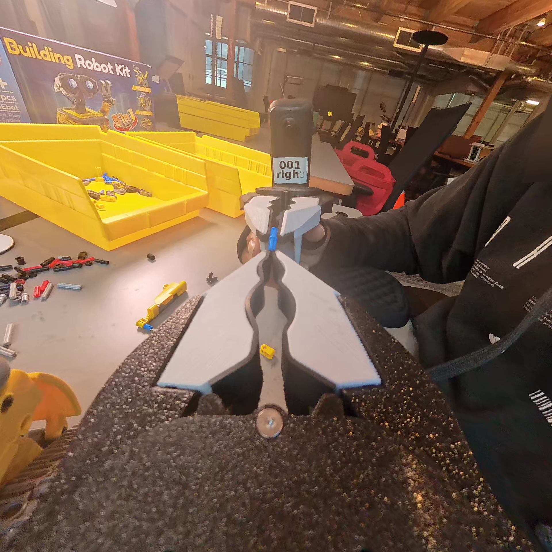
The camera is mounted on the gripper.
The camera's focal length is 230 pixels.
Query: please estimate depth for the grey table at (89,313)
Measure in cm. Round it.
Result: 24 cm
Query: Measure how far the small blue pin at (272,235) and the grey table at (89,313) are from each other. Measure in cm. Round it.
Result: 22 cm
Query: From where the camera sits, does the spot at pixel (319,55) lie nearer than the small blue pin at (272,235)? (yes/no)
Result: no
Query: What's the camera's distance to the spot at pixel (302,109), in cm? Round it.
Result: 22 cm
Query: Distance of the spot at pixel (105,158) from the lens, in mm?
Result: 505 mm
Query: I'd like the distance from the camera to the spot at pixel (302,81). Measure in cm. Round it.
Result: 485 cm
